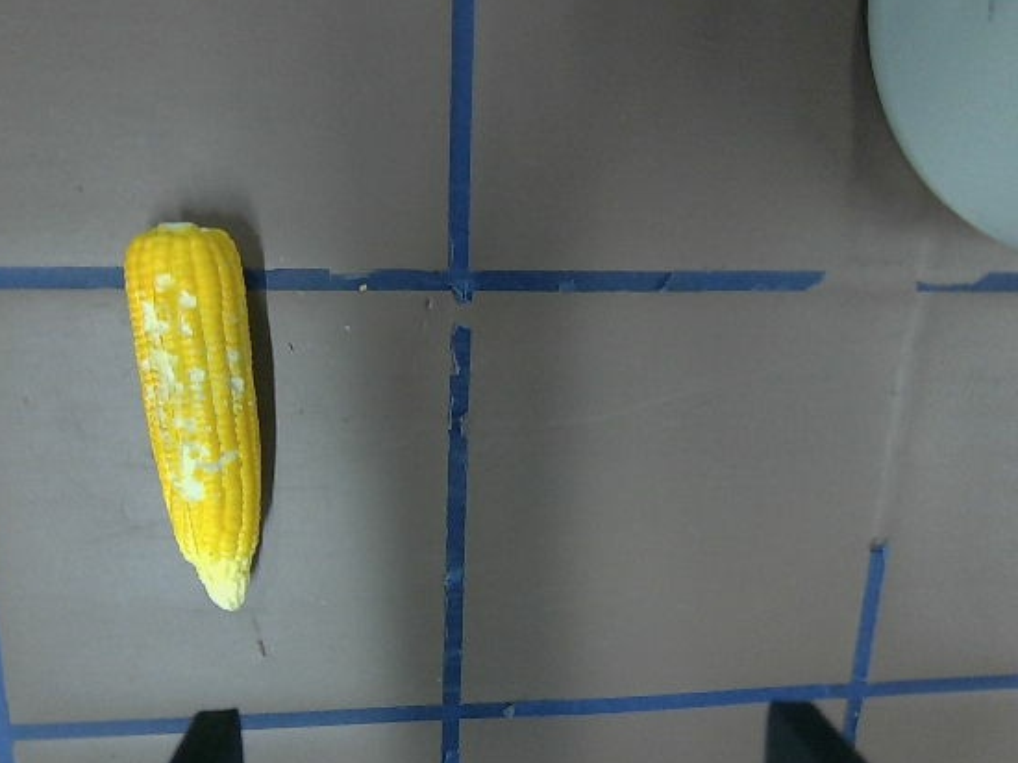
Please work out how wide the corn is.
1.9 inches
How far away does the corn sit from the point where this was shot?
14.7 inches
